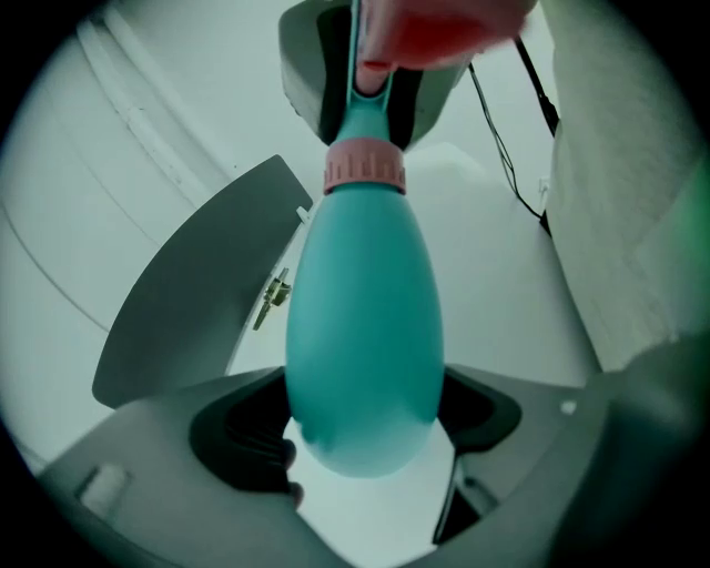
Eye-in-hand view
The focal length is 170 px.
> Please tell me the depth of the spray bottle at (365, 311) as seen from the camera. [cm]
6.1 centimeters.
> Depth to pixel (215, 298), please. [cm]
28.7 centimeters.
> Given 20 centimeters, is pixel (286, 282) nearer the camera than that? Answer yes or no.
No.
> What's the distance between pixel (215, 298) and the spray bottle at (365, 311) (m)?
0.372 meters.
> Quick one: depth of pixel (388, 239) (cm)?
6.5 centimeters.
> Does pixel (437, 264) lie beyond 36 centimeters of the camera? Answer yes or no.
No.
